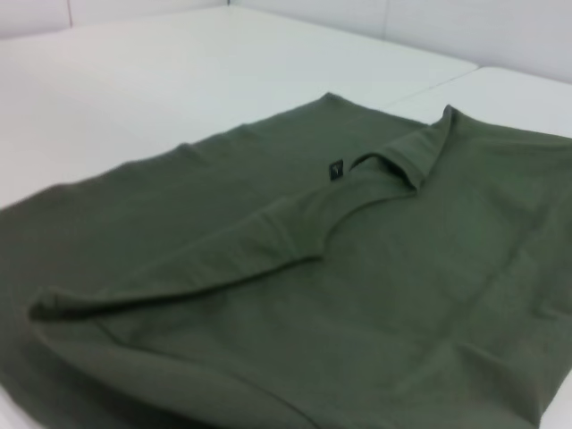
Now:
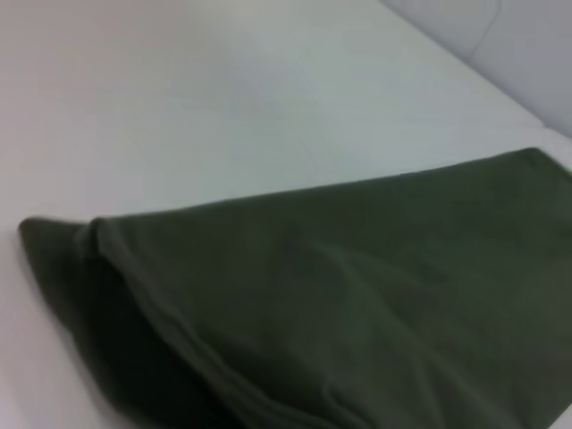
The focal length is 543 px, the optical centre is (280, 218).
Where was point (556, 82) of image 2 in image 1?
[469, 23]
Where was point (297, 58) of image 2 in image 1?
[220, 110]
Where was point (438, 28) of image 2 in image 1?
[343, 18]
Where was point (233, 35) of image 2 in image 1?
[153, 114]
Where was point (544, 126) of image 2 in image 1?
[476, 67]
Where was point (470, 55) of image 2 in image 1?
[382, 31]
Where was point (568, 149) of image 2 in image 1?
[507, 80]
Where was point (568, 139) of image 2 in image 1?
[504, 70]
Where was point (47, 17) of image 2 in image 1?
out of view
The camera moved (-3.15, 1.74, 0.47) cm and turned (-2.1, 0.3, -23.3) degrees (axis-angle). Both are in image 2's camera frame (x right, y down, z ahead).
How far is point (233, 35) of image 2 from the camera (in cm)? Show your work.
Same point in image 1: (153, 114)
Lens distortion: small
Corrected for the turn = (153, 114) rotated by (2.1, -0.3, 23.3) degrees = (205, 51)
Parallax in x = 205 - 233 = -28 px
Pixels from centre = 205 - 280 = -75 px
Depth = (focal length * move right - pixels from centre * move ahead) / parallax = (543 * (-3.15) - (-75) * 0.47) / (-28) = (-1710.45 - (-35.25)) / (-28) = -1675.2 / (-28) = 59.8 cm
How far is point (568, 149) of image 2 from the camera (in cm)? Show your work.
Same point in image 1: (507, 80)
Lens distortion: small
Corrected for the turn = (507, 80) rotated by (2.1, -0.3, 23.3) degrees = (545, 161)
Parallax in x = 545 - 568 = -23 px
Pixels from centre = 545 - 280 = 265 px
Depth = (focal length * move right - pixels from centre * move ahead) / parallax = (543 * (-3.15) - 265 * 0.47) / (-23) = (-1710.45 - 124.55) / (-23) = -1835 / (-23) = 79.8 cm
